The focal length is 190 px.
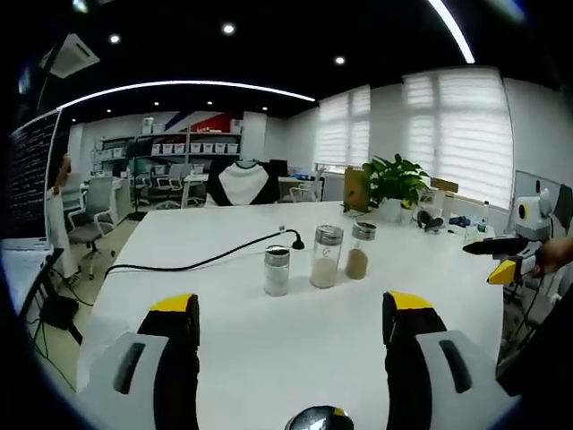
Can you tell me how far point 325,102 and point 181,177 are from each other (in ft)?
12.359

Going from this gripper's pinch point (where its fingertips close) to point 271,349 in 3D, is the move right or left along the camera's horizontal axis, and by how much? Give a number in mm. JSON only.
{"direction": "left", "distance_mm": 27}

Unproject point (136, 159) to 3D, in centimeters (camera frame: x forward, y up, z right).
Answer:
(244.5, 97.1, -285.8)

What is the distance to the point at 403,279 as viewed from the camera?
389mm

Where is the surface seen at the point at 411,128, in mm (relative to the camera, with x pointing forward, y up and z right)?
(2156, 1239, 1736)

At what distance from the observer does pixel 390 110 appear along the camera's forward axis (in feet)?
7.912

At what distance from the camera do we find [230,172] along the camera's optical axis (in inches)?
45.53

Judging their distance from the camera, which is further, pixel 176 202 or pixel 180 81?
pixel 176 202

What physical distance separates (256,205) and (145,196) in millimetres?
4231

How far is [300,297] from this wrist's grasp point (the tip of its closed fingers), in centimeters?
23.6

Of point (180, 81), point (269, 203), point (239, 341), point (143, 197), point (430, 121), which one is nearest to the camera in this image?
point (239, 341)

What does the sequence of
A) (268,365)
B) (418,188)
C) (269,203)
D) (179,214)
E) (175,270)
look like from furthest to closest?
(269,203) → (418,188) → (179,214) → (175,270) → (268,365)

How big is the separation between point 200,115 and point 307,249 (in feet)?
17.868

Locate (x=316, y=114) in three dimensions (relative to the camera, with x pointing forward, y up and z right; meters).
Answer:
(4.212, 2.463, 0.585)

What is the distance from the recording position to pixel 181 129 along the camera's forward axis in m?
4.165

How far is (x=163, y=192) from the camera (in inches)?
145.96

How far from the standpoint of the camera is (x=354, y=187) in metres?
1.139

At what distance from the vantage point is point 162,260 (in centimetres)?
38.3

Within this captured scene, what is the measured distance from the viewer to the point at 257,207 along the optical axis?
1042 mm

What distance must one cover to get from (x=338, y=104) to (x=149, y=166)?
4816mm

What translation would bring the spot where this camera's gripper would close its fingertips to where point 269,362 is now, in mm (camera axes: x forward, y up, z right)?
(62, -143, -29)

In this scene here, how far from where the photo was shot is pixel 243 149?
193.45 inches

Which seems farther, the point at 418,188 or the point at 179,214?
the point at 418,188

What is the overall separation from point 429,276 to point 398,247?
0.203 meters

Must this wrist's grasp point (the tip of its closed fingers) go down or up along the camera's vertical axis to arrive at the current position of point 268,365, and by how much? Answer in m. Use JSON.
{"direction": "down", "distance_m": 0.144}

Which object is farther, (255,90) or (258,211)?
(255,90)

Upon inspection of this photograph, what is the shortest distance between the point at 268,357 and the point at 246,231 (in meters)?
0.496
